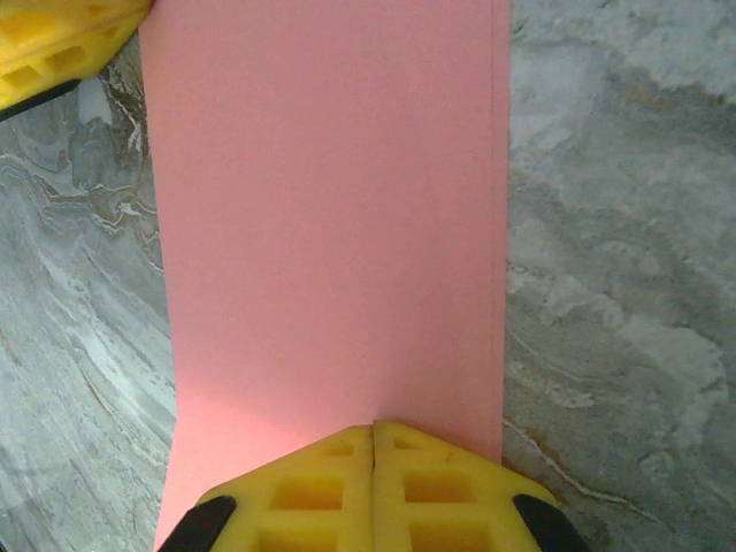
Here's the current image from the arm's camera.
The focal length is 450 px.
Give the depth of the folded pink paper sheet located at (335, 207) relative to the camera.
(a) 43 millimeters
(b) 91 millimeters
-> (b)
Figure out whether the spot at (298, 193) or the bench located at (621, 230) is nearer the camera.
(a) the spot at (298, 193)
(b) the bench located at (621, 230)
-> (b)
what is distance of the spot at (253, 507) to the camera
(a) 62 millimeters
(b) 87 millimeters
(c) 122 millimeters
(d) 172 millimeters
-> (a)
